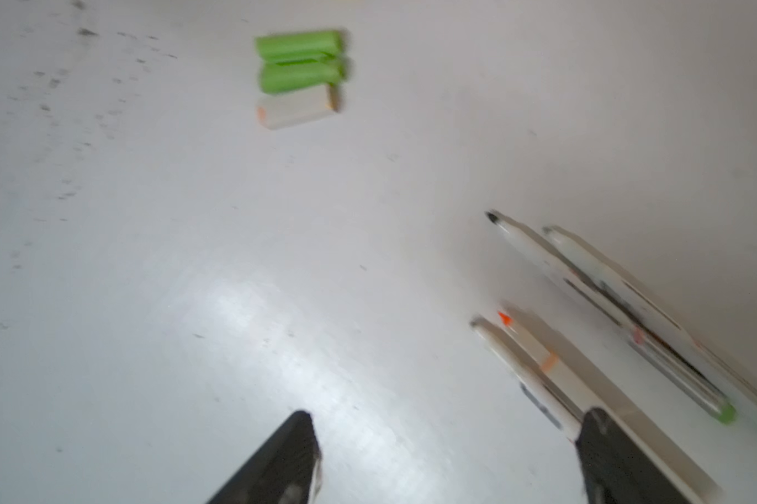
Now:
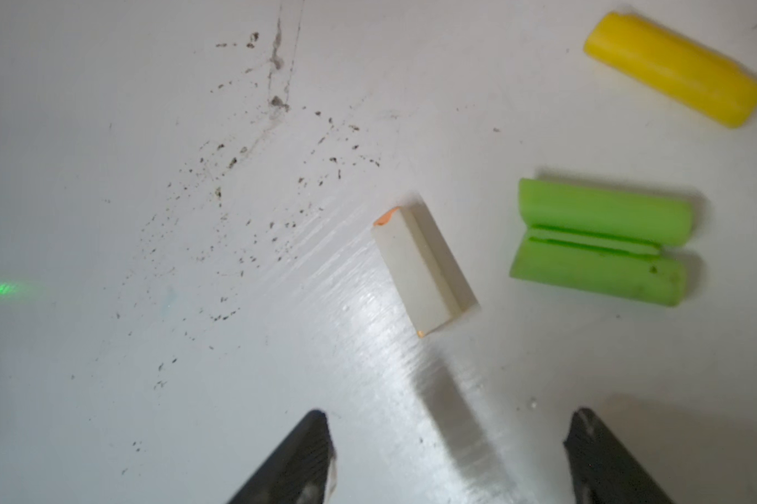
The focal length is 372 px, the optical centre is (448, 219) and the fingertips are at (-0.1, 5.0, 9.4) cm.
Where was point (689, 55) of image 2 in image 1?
out of view
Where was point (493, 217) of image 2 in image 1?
[246, 62]
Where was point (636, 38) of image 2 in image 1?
out of view
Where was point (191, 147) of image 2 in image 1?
[8, 81]
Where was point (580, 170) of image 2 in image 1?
[290, 30]
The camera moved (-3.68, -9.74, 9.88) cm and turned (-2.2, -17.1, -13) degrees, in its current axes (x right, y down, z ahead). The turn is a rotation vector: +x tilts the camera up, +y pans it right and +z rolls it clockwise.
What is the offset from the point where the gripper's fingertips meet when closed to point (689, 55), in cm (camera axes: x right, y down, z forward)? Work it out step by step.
In image 1: out of view, so can't triangulate
Depth by eye ~ 9.2 cm
Right of the camera ~ 5.9 cm
Down from the camera ~ -3.8 cm
From the fingertips = (right, down, depth) - fingertips = (5.9, -3.8, 9.2) - (-0.1, 5.0, 9.4) = (6.0, -8.8, -0.2) cm
Between the fingers? no
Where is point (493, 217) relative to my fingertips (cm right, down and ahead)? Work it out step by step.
In image 1: (246, 62)
Lens distortion: small, but non-square pixels can throw off triangulation
Depth by eye ~ 11.4 cm
Right of the camera = (x - centre x) * depth / focal length = (493 - 448) * 11.4 / 372 = 1.4 cm
Down from the camera = (y - centre y) * depth / focal length = (217 - 219) * 11.4 / 372 = -0.1 cm
From the fingertips = (right, down, depth) - fingertips = (1.4, -0.1, 11.4) - (-0.1, 5.0, 9.4) = (1.5, -5.1, 2.0) cm
Between the fingers? no
